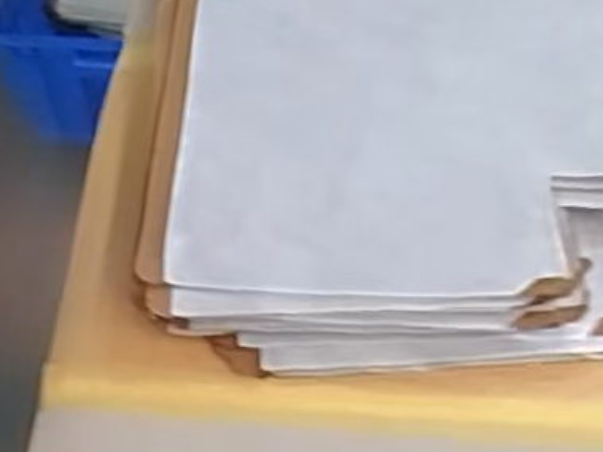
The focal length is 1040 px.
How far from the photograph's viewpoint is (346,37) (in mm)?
432

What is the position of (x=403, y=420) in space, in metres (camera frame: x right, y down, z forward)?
(0.033, 0.064, 0.347)

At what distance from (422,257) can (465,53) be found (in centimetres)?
10.4

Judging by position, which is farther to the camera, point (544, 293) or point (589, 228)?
point (589, 228)

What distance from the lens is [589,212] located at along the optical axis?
15.18 inches

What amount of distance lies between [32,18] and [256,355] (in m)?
1.088

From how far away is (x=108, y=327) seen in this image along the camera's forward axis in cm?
36.6

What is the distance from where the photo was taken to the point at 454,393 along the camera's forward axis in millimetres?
351

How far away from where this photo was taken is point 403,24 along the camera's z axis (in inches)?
17.12

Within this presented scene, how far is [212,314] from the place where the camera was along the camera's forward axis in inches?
13.64

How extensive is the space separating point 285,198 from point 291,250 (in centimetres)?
2.4

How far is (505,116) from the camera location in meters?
0.398

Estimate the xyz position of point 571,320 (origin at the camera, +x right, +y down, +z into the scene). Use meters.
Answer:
(0.089, 0.031, 0.355)

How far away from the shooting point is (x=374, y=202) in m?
0.375

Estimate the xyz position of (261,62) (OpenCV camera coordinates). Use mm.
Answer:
(-16, -67, 425)

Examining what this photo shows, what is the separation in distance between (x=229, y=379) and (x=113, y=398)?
0.040 metres

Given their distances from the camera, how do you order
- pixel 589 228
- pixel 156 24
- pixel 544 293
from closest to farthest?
pixel 544 293 < pixel 589 228 < pixel 156 24

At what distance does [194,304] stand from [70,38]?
0.963m

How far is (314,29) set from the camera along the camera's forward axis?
0.438 metres

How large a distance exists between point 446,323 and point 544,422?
4.4 cm

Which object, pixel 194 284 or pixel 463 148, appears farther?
pixel 463 148

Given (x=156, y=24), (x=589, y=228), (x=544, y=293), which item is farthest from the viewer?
(x=156, y=24)

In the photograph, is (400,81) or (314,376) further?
(400,81)
